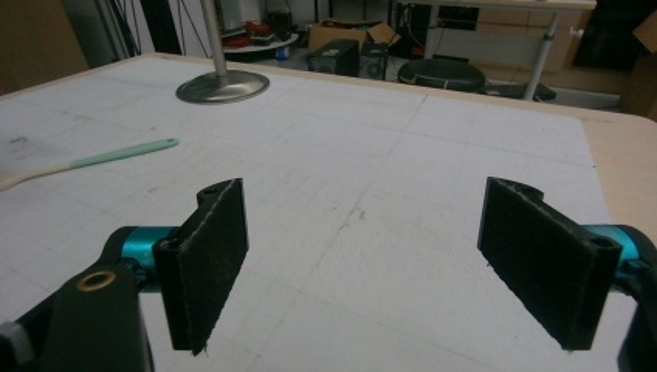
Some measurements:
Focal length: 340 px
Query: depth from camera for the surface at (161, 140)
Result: 398 millimeters
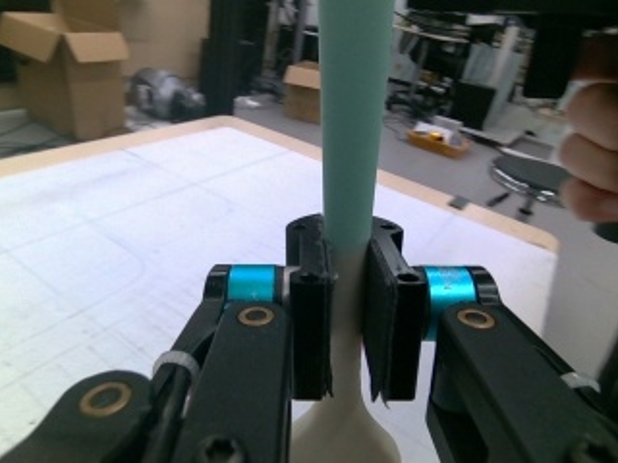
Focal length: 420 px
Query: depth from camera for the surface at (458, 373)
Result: 63 millimeters
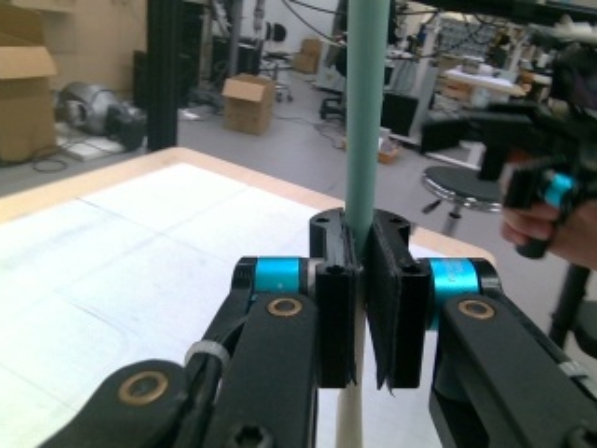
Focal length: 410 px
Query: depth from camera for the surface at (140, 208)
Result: 510 millimeters
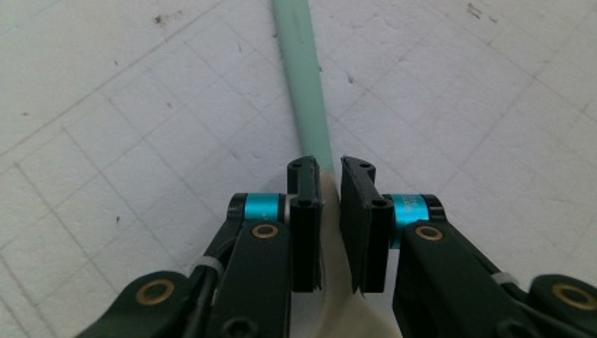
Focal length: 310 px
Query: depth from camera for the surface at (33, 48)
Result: 130 millimeters
